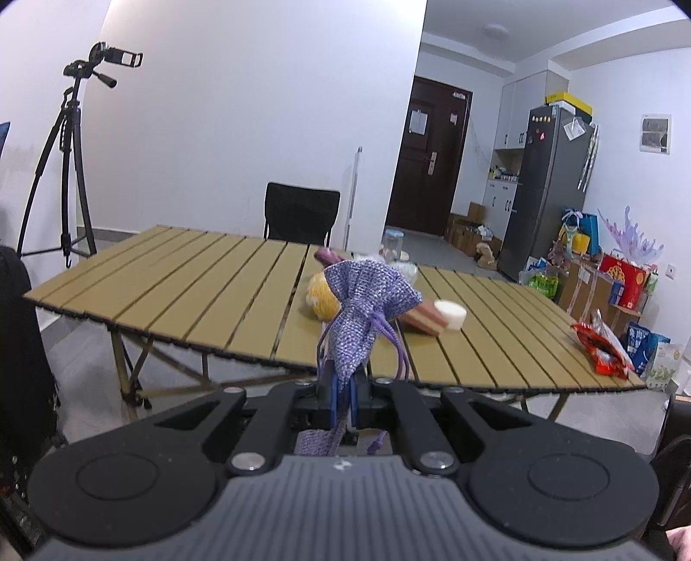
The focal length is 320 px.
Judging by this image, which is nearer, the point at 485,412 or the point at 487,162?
the point at 485,412

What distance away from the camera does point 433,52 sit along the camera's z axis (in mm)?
3409

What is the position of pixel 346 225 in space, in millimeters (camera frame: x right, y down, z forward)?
(18, -411, 2041)

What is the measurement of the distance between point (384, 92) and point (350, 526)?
6.961 ft

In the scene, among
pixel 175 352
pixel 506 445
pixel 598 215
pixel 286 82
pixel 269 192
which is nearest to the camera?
pixel 506 445

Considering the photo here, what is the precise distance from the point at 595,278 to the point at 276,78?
241.0 cm

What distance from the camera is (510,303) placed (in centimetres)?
72.9

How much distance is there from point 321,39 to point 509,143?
297.8cm

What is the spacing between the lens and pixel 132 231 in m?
2.000

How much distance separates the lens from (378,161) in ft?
6.227

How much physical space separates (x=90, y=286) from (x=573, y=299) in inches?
98.55

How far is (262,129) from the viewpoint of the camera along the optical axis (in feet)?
5.900

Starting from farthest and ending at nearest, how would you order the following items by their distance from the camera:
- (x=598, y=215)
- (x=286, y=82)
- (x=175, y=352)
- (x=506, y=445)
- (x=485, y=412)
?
(x=598, y=215)
(x=286, y=82)
(x=175, y=352)
(x=485, y=412)
(x=506, y=445)

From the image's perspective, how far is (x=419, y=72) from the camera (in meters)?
3.569

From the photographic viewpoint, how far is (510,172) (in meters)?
3.660

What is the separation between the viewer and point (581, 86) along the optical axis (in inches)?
88.92

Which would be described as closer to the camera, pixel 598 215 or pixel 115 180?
pixel 115 180

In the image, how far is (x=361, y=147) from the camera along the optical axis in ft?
6.114

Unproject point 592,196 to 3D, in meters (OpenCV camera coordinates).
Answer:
(2.359, -0.882, 2.291)

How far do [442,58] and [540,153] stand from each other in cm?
220.8

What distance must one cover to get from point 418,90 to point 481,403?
181.01 inches

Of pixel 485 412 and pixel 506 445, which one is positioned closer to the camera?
pixel 506 445

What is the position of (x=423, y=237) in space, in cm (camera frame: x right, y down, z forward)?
(104.9, -67.5, 413.2)
